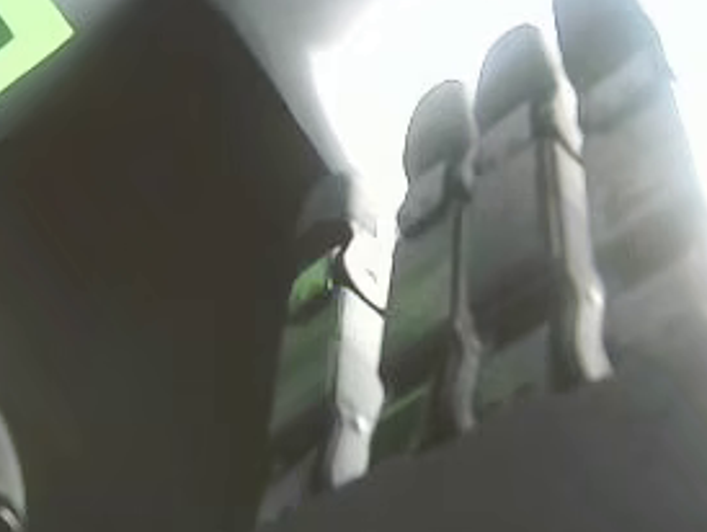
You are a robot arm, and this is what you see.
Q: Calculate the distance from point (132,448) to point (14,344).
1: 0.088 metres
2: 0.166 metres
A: 2
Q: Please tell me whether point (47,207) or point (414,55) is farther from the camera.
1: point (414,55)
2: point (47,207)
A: 2
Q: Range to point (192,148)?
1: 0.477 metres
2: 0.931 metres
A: 2
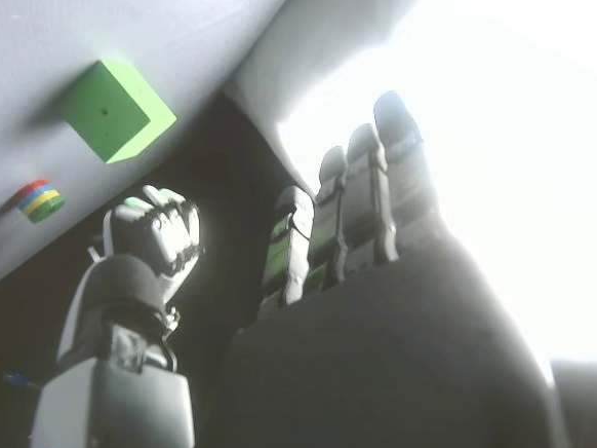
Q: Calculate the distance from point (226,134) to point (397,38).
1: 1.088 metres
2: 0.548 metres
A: 2
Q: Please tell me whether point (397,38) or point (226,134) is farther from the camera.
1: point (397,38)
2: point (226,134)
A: 2
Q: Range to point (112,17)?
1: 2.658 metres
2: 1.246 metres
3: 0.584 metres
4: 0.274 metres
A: 4
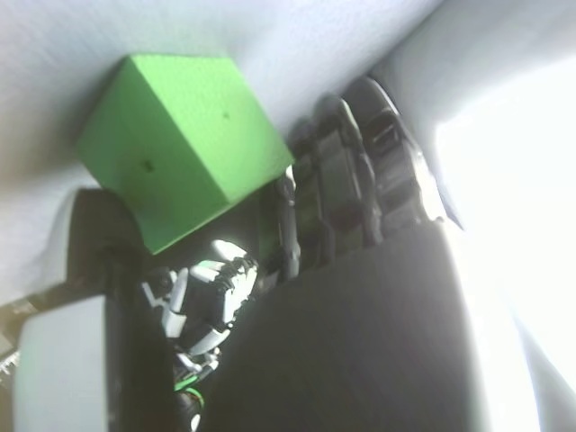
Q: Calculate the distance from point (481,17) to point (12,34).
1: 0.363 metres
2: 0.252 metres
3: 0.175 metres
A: 1
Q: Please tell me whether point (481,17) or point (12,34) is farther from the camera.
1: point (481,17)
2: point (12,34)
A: 1
